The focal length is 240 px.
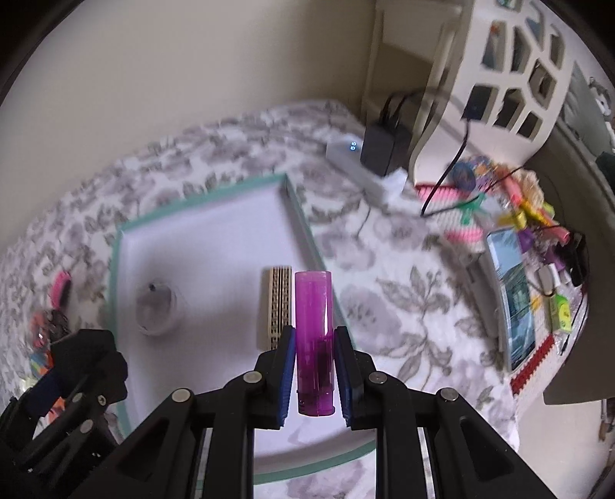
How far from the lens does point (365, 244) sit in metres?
0.26

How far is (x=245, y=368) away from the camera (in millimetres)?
193

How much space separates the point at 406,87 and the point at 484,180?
35.3 centimetres

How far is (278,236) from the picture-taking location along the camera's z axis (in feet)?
0.84

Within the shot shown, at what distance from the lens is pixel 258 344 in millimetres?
203

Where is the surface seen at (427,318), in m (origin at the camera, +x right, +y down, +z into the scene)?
(0.119, 0.049, 0.220)

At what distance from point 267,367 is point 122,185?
42.5cm

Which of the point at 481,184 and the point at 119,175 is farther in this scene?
the point at 119,175

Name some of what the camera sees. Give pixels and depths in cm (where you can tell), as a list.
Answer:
- gold patterned bar [279,303]: 20.6 cm
- white power strip [361,169]: 27.6 cm
- phone [513,296]: 18.6 cm
- purple translucent lighter [313,330]: 11.4 cm
- clear round case [156,307]
- black adapter [383,148]: 22.7 cm

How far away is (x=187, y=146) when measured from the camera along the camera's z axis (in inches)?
13.28

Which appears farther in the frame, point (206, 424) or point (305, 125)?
point (305, 125)

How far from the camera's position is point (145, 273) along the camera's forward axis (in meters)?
0.23

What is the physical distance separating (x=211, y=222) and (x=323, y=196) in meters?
0.14

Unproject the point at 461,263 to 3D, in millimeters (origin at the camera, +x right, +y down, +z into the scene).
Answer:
(185, -8, 252)

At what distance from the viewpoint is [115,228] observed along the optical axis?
0.850 feet

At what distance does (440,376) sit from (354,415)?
0.18m

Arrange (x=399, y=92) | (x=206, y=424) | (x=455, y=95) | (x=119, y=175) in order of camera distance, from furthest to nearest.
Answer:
(x=399, y=92)
(x=119, y=175)
(x=455, y=95)
(x=206, y=424)

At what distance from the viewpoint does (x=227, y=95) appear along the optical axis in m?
0.35
